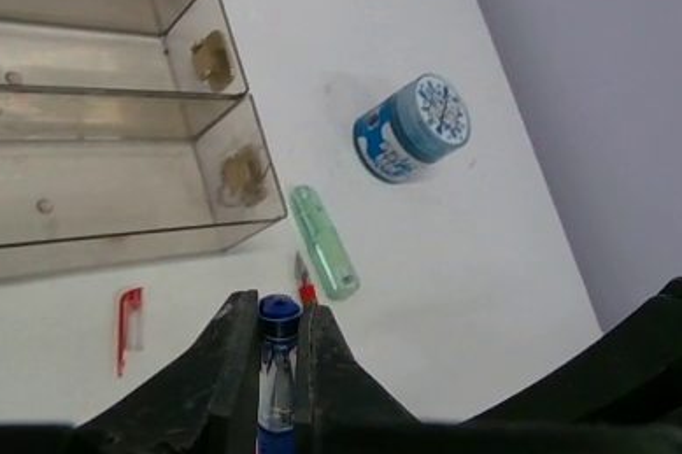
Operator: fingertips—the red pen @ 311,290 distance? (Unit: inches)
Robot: Around 12.5 in to the red pen @ 311,290.
